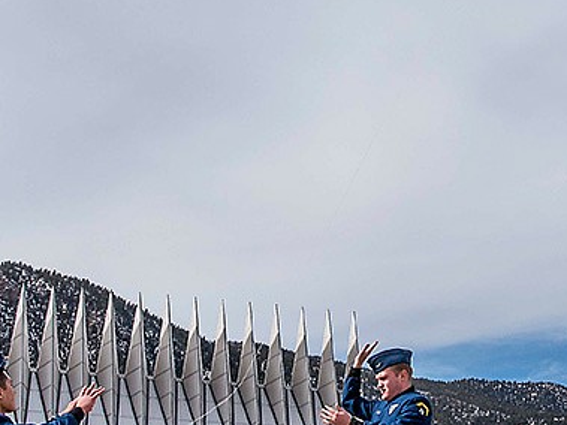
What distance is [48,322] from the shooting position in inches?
2722

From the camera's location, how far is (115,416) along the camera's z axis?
67.7 meters

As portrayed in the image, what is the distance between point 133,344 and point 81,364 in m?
3.14

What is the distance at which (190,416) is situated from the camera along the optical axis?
233ft

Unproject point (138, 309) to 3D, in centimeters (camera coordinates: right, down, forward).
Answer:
(-856, 572, 7239)

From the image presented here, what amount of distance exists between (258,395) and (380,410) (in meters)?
64.2

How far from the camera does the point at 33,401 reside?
2635 inches

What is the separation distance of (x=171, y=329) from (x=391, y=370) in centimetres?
6315

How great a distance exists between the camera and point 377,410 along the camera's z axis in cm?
897

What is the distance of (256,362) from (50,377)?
42.4 feet

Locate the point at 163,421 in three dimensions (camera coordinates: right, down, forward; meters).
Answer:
(-6.83, 11.97, 70.08)

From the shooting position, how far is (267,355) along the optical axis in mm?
75701

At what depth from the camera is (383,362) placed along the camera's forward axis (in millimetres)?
9229

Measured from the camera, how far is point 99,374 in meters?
70.3

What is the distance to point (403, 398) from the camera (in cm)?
888

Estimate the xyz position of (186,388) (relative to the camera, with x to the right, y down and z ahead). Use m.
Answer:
(-5.67, 10.31, 71.59)
